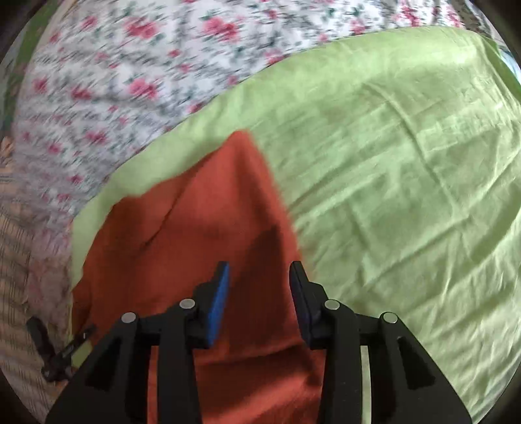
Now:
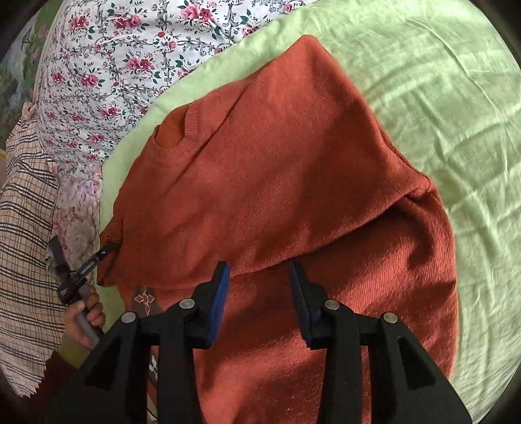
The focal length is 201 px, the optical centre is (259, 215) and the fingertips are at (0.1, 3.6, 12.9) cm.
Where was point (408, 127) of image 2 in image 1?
[329, 253]
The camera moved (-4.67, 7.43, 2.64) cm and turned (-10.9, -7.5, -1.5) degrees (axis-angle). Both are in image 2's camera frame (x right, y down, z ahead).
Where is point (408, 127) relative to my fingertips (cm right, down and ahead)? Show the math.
In image 1: (329, 253)
Lens distortion: too large to triangulate
Depth ≈ 11.7 cm
Right of the camera ≈ 12.0 cm
Down from the camera ≈ -7.1 cm
Offset = (right, down, depth) - fingertips = (12.0, -7.1, 11.7) - (0.1, 3.6, 12.9) = (11.9, -10.7, -1.2) cm
Is that point where the fingertips would close? no
